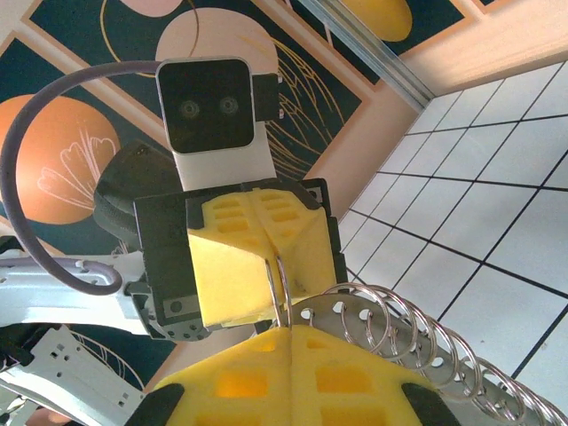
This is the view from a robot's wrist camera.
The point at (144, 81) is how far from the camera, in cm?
70.9
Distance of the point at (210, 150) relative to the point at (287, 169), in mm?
623
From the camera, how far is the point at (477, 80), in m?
0.637
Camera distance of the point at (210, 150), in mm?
170
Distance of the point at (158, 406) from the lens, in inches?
2.3
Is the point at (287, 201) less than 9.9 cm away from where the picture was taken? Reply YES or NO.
NO
